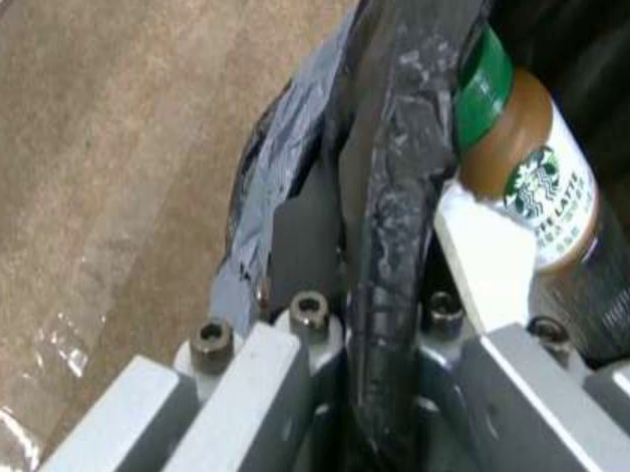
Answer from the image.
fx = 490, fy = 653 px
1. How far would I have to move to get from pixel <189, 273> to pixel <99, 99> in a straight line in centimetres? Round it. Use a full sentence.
In the real scene, pixel <189, 273> and pixel <99, 99> are separated by 17 cm, point to point.
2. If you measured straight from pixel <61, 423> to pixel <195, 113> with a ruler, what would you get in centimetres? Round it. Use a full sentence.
The distance separating pixel <61, 423> and pixel <195, 113> is roughly 26 cm.
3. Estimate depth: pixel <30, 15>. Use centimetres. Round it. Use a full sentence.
The scene depth at pixel <30, 15> is 51 cm.
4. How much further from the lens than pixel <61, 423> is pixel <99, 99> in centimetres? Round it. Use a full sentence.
Measured from the camera, pixel <99, 99> sits behind pixel <61, 423> by 9 cm.
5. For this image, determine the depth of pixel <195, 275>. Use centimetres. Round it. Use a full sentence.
From where the picture was taken, pixel <195, 275> is about 48 cm away.
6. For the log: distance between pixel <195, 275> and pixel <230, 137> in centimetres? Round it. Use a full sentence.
The estimated distance from pixel <230, 137> to pixel <195, 275> is 12 cm.
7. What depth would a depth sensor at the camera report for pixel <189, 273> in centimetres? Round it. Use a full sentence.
In camera coordinates, pixel <189, 273> has a depth of 47 cm.
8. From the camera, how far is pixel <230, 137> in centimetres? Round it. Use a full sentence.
Relative to the camera, pixel <230, 137> sits at a depth of 53 cm.
